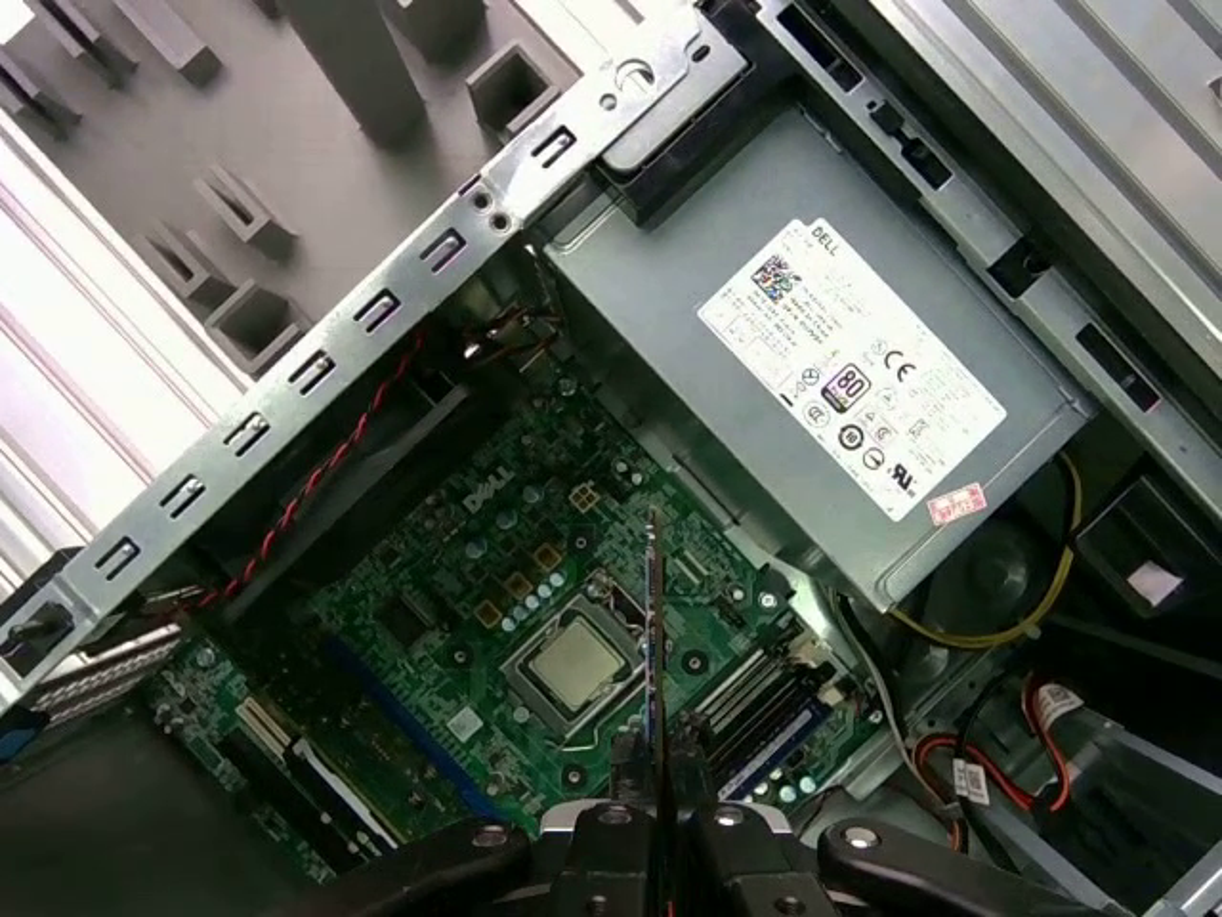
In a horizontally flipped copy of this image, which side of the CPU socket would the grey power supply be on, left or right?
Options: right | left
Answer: left
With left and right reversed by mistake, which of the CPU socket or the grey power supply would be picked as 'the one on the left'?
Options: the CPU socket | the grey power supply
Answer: the grey power supply
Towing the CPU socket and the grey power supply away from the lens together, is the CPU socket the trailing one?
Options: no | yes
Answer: no
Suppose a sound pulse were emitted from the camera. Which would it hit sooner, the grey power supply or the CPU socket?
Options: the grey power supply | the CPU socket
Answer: the grey power supply
